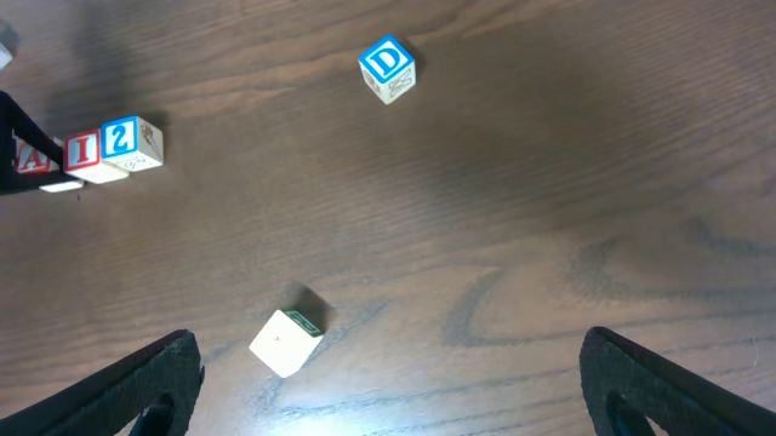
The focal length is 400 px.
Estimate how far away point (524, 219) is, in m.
0.27
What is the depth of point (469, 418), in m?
0.25
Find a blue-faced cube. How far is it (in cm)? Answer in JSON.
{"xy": [133, 145], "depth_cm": 28.4}
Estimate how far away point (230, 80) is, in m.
0.32
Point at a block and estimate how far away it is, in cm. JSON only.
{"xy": [386, 61], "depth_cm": 27.6}
